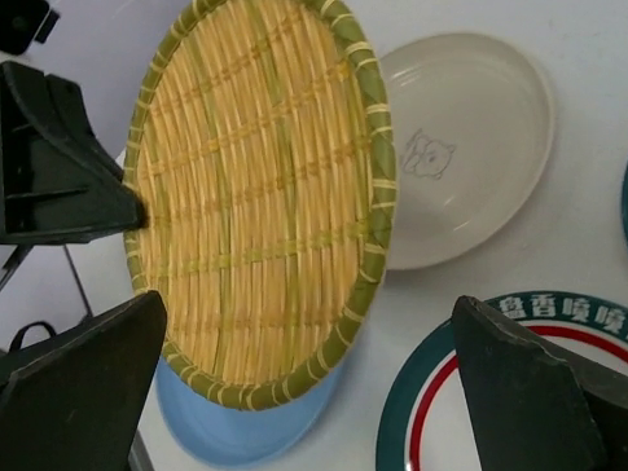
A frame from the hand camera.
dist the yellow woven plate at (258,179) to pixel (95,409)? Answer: ~11.3 centimetres
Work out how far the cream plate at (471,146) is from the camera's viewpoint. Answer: I'd estimate 37.7 centimetres.
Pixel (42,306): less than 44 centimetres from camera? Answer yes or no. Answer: no
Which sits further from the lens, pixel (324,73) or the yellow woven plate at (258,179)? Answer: That would be the yellow woven plate at (258,179).
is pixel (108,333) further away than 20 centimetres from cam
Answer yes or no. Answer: no
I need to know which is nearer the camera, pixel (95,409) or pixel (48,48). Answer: Pixel (95,409) is closer to the camera.
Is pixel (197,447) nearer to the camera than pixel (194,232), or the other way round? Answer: Pixel (194,232), by the look of it.
